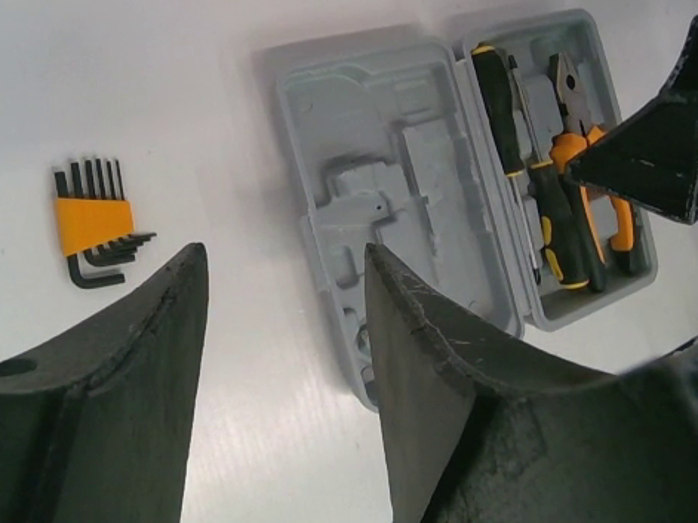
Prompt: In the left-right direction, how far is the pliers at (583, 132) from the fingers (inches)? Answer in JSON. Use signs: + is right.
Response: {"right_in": 7.9}

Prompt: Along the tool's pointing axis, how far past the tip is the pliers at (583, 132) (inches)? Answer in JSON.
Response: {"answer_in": 7.8}

